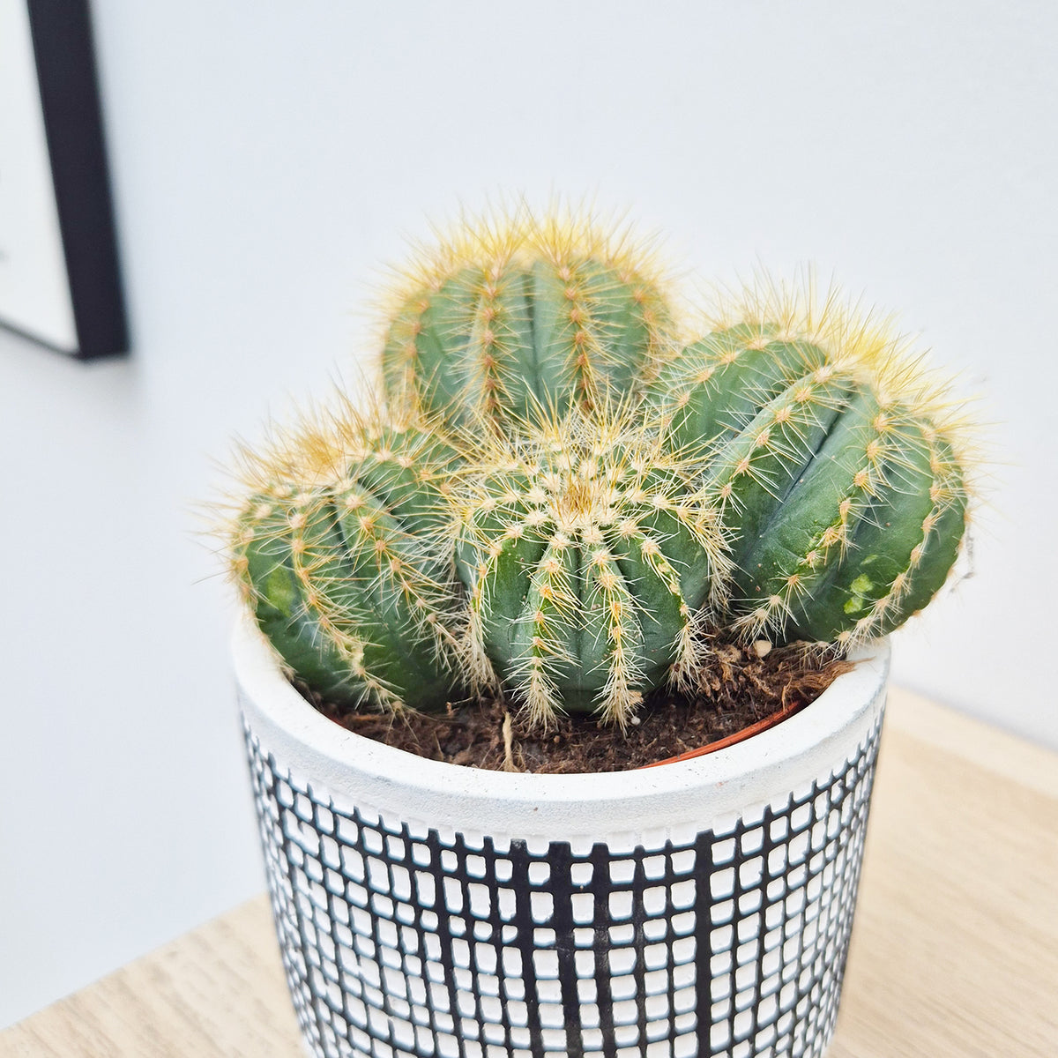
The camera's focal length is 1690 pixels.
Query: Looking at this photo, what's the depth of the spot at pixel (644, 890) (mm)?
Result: 258 mm
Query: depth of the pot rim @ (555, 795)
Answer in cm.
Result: 25.2 cm
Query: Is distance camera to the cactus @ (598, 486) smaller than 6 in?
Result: no
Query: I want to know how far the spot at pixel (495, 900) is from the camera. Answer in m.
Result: 0.258 m
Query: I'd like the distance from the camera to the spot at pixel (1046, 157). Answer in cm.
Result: 36.8 cm
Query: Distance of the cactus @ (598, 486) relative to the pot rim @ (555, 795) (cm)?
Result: 4.9 cm
